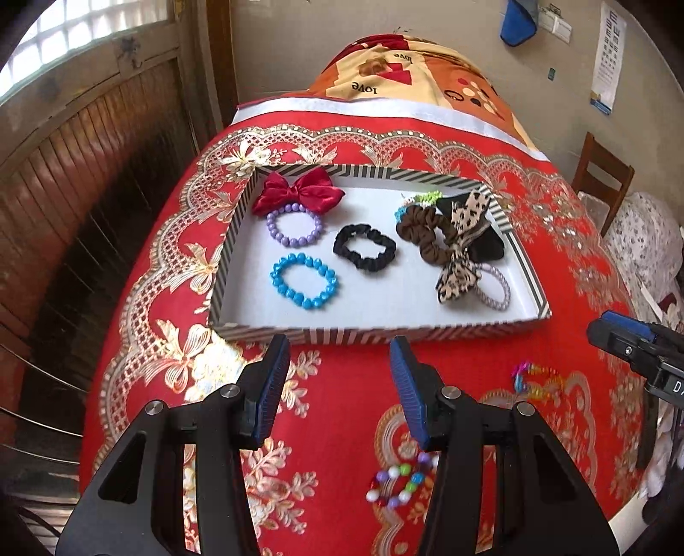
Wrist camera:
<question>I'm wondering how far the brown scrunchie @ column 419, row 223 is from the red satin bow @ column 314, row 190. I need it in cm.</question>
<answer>around 13 cm</answer>
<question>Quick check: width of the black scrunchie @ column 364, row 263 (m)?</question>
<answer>around 0.06 m</answer>
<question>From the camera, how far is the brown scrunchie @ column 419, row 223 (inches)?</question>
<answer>around 11 in</answer>
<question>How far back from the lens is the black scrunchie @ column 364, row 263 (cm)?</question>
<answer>around 25 cm</answer>
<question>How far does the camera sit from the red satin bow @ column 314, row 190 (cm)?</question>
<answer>around 30 cm</answer>
